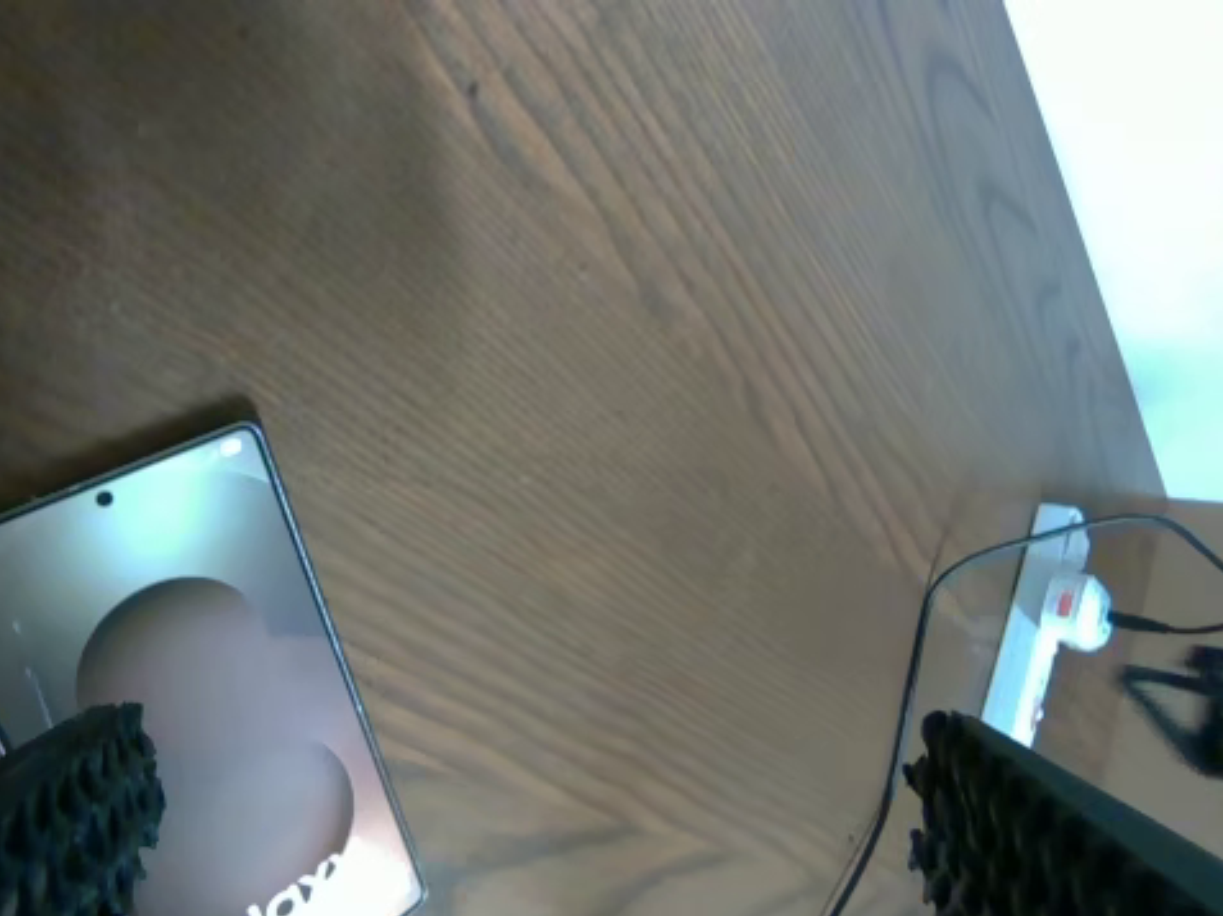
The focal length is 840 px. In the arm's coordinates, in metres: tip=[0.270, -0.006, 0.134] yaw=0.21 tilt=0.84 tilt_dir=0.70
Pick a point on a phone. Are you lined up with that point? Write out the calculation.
Phone: pixel (129, 593)
Going straight down, the gripper lands at: (142, 566)
Offset right in the image ≈ -0.003 m
Offset up in the image ≈ -0.005 m
Image right, in the arm's axes = (cos(yaw), sin(yaw)) = (cos(0.21), sin(0.21)) = (0.978, 0.208)
Image up, in the arm's axes = (-sin(yaw), cos(yaw)) = (-0.208, 0.978)
Move = offset right × image right + offset up × image up = -0.003 × (0.978, 0.208) + (-0.005) × (-0.208, 0.978) = (-0.002, -0.006) m
New position = tip + move = (0.270, -0.006) + (-0.002, -0.006) = (0.268, -0.012) m
Length of the move = √((-0.002)² + (-0.006)²) = 0.006 m
Lined up (within 0.02 m)? 0.006 < 0.02, so yes
